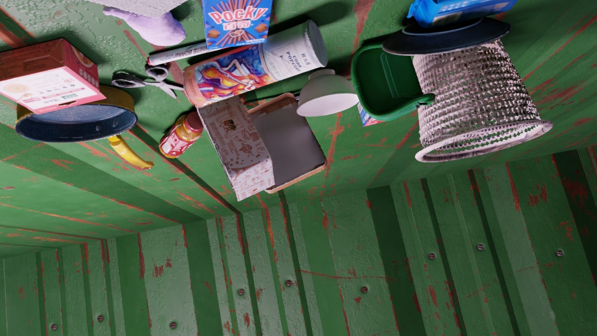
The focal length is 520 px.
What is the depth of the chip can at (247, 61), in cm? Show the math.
Edges: (183, 87), (323, 40)
Real size across the line of sight: about 22.2 cm
Apparent size = sqrt((323 - 183)^2 + (87 - 40)^2) = 148 px
Depth = focal length * real size / apparent size = 520 * 22.2 / 148 = 78.0 cm
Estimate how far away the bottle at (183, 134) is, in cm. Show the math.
Edges: (161, 153), (200, 118)
Real size across the line of sight: about 10.8 cm
Apparent size = sqrt((200 - 161)^2 + (153 - 118)^2) = 52 px
Depth = focal length * real size / apparent size = 520 * 10.8 / 52 = 108.0 cm
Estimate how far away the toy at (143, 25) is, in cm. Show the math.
Edges: (105, 14), (178, 21)
Real size across the line of sight: about 8.9 cm
Apparent size = sqrt((178 - 105)^2 + (21 - 14)^2) = 73 px
Depth = focal length * real size / apparent size = 520 * 8.9 / 73 = 63.4 cm
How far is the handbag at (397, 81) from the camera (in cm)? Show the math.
Edges: (363, 45), (406, 114)
Real size across the line of sight: about 13.6 cm
Apparent size = sqrt((406 - 363)^2 + (114 - 45)^2) = 81 px
Depth = focal length * real size / apparent size = 520 * 13.6 / 81 = 87.3 cm
